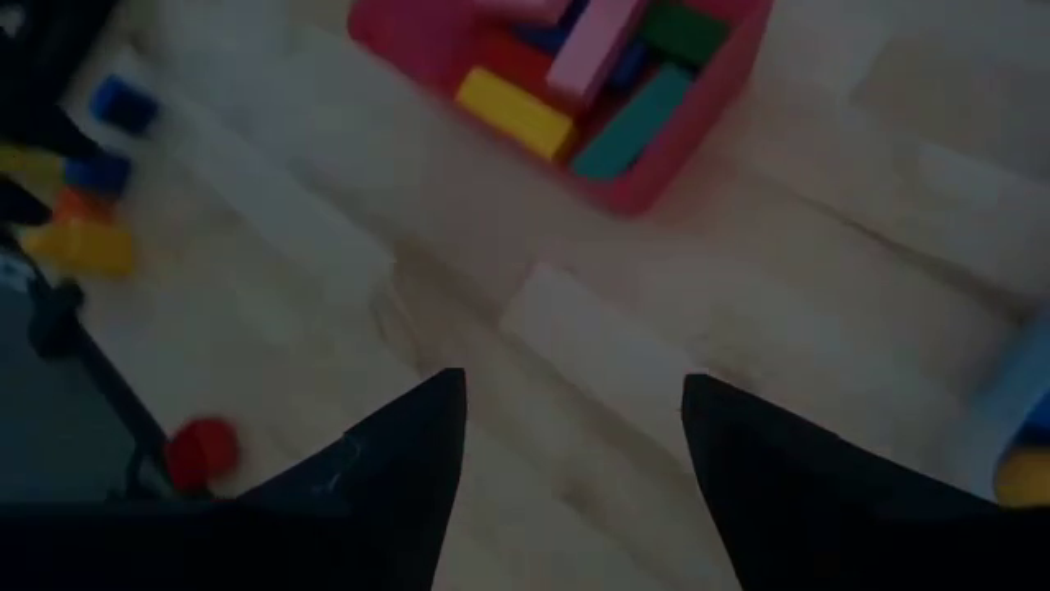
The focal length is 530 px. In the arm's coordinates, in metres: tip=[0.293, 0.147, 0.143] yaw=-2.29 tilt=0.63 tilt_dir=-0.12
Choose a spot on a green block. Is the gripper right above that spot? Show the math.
Green block: at (611, 153)
Going straight down, the gripper lands at: (677, 382)
Gap right in the image ≈ -0.027 m
Gap up in the image ≈ 0.112 m
Image right, in the arm's axes = (cos(yaw), sin(yaw)) = (cos(-2.29), sin(-2.29)) = (-0.659, -0.752)
Image up, in the arm's axes = (-sin(yaw), cos(yaw)) = (0.752, -0.659)
Move = gap right × image right + gap up × image up = -0.027 × (-0.659, -0.752) + 0.112 × (0.752, -0.659) = (0.102, -0.054) m
Target = tip + move = (0.293, 0.147) + (0.102, -0.054) = (0.395, 0.093) m
Length of the move = √(0.102² + (-0.054)²) = 0.115 m
Lined up (within 0.02 m)? 0.115 ≥ 0.02, so no
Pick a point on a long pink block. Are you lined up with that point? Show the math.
Long pink block: at (602, 30)
Going straight down, the gripper lands at: (677, 382)
Gap right in the image ≈ -0.027 m
Gap up in the image ≈ 0.172 m
Image right, in the arm's axes = (cos(yaw), sin(yaw)) = (cos(-2.29), sin(-2.29)) = (-0.659, -0.752)
Image up, in the arm's axes = (-sin(yaw), cos(yaw)) = (0.752, -0.659)
Move = gap right × image right + gap up × image up = -0.027 × (-0.659, -0.752) + 0.172 × (0.752, -0.659) = (0.147, -0.093) m
Target = tip + move = (0.293, 0.147) + (0.147, -0.093) = (0.440, 0.054) m
Length of the move = √(0.147² + (-0.093)²) = 0.174 m
Lined up (within 0.02 m)? 0.174 ≥ 0.02, so no
